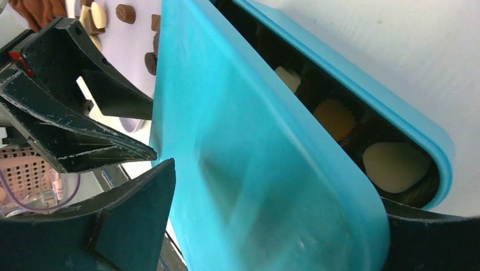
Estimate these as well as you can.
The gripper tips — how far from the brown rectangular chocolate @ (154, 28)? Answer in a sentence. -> Right now, the brown rectangular chocolate @ (154, 28) is 9.1 in from the gripper tips.
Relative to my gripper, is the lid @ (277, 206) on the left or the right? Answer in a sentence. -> To line up with the lid @ (277, 206), the gripper must shift right.
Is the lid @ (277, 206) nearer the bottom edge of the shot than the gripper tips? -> Yes.
